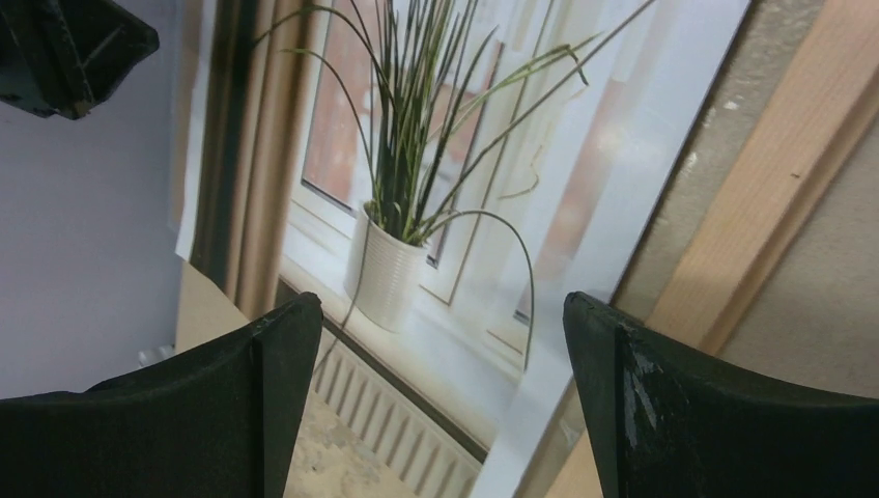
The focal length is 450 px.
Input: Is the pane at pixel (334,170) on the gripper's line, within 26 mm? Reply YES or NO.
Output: NO
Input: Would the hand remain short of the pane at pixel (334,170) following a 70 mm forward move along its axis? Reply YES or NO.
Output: YES
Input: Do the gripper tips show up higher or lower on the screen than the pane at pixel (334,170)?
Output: lower
